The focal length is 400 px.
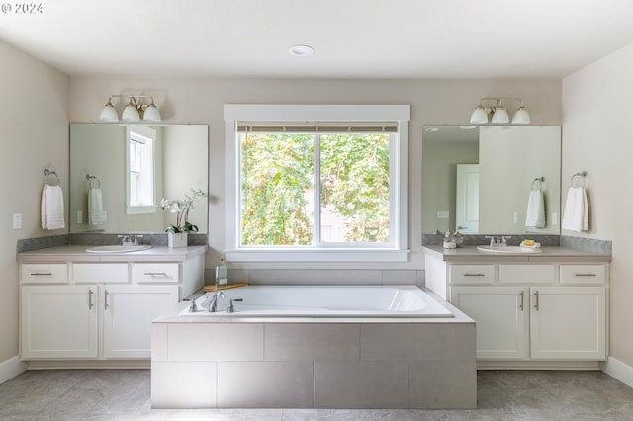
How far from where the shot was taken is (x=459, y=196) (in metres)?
3.47

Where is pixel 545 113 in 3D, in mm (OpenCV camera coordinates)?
(1972, -839, 3455)

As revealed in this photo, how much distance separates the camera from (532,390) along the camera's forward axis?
8.84 feet

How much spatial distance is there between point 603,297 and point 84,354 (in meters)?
3.84

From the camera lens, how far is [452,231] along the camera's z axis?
348 cm

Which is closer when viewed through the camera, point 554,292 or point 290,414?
point 290,414

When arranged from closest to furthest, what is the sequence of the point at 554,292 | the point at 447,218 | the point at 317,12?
the point at 317,12 → the point at 554,292 → the point at 447,218

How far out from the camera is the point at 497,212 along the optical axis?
3.50 metres

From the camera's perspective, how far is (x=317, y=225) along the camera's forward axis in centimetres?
353

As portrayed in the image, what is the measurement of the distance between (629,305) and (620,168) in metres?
0.97

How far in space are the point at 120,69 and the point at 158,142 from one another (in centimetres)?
64

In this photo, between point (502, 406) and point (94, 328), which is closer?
point (502, 406)

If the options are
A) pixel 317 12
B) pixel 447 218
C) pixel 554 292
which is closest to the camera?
pixel 317 12

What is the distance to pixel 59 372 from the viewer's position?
2971 millimetres

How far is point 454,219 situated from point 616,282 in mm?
1213

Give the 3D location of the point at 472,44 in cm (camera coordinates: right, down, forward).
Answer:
(106, -112, 272)

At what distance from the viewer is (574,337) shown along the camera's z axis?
2953 mm

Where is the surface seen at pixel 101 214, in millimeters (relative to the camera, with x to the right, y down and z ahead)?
(-1839, 38, 3430)

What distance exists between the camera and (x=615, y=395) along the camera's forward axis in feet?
8.64

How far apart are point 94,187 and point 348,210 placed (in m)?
2.19

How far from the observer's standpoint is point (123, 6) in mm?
2209

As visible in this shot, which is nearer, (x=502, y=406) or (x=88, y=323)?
(x=502, y=406)

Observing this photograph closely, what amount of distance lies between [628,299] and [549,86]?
182 cm
